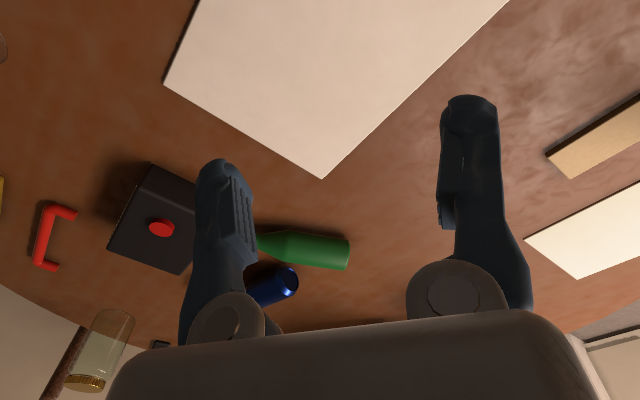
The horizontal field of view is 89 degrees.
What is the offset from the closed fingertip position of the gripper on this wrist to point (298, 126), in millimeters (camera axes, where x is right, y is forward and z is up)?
(-36, 336, 85)

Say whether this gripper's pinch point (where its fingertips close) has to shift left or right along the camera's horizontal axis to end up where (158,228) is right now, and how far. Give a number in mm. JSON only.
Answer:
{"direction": "left", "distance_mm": 264}

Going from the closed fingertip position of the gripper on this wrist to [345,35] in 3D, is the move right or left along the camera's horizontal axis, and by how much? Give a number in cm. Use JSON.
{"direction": "right", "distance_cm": 2.3}

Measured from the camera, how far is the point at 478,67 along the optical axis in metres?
0.398

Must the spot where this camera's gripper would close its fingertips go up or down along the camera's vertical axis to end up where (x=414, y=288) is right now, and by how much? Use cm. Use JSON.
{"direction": "down", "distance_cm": 3.5}

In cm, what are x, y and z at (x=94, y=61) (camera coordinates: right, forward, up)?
(-28.0, 40.6, 17.2)

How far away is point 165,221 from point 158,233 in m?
0.030

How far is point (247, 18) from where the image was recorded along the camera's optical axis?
36.2 cm

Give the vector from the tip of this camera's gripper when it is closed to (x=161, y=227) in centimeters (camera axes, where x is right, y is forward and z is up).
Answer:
(-25.9, 40.0, -6.1)

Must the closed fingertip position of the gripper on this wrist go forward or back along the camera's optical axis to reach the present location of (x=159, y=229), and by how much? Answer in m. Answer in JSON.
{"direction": "forward", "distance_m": 0.404}

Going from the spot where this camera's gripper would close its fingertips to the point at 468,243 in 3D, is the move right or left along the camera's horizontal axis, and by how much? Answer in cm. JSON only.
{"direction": "right", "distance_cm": 2.6}

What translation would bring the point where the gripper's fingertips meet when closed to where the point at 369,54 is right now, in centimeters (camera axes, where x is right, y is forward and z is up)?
(5.2, 26.4, 15.4)

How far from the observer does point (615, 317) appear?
2424mm

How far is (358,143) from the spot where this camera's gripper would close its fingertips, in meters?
0.362

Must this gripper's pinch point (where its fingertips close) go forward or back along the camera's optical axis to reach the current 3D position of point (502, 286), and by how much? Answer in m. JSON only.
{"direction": "back", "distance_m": 0.058}

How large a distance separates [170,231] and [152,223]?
2.9 centimetres

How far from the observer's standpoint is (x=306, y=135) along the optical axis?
0.467 metres

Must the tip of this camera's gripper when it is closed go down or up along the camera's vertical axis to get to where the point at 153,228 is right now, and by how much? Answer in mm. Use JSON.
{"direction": "down", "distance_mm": 63}

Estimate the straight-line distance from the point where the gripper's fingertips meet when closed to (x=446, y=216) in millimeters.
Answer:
49
